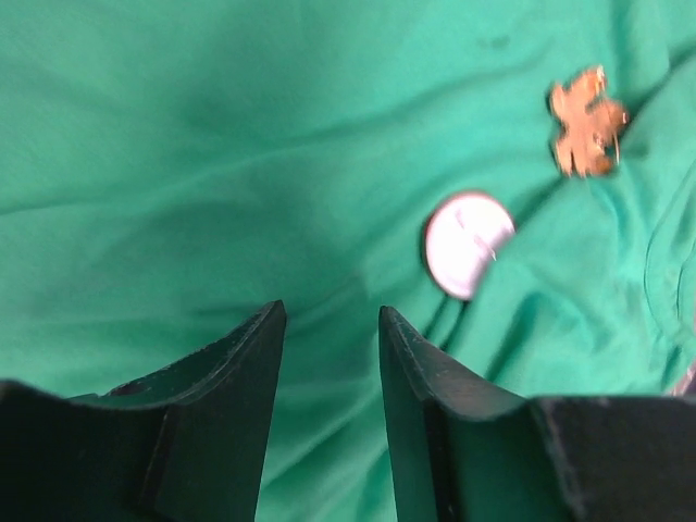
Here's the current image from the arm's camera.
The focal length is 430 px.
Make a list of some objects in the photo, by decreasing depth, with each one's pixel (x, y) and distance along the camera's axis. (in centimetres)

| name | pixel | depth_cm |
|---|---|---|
| pink round disc | [464, 234] | 16.9 |
| green cloth | [172, 171] | 12.7 |

